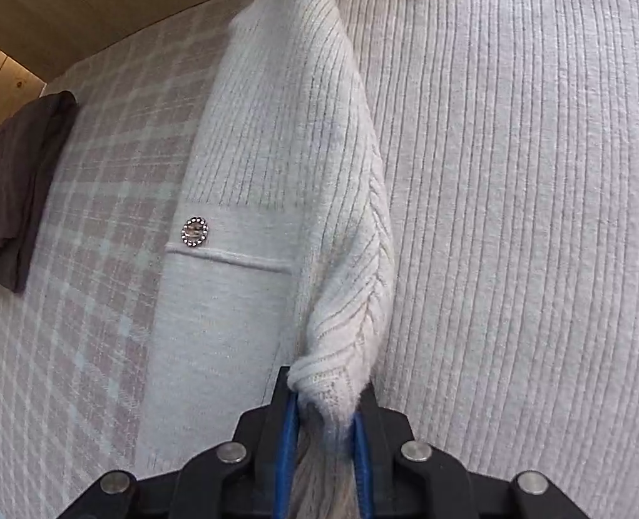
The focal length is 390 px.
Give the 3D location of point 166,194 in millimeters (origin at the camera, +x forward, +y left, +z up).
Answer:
(223, 93, 40)

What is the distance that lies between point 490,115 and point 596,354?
0.332 feet

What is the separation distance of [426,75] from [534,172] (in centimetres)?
6.6

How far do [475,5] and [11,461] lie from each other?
56.8cm

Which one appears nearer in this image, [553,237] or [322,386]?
[322,386]

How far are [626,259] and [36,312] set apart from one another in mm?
416

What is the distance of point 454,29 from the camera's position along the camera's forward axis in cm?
15.4

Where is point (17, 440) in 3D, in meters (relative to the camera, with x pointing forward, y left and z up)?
(0.282, 0.319, -0.185)

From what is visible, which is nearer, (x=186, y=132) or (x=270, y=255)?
(x=270, y=255)

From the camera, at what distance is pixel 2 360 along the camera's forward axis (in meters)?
0.33

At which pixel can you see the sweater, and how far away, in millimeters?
(541, 174), 127 millimeters

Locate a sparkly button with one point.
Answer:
(194, 232)

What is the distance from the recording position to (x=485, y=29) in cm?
14.8

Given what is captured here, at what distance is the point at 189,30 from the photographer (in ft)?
0.87

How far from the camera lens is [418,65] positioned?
0.16m

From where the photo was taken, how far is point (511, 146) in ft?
0.44

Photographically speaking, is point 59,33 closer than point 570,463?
No

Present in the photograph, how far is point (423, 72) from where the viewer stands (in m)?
0.16

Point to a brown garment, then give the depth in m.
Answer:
(14, 187), 0.282 m

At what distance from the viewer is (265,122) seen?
143 millimetres
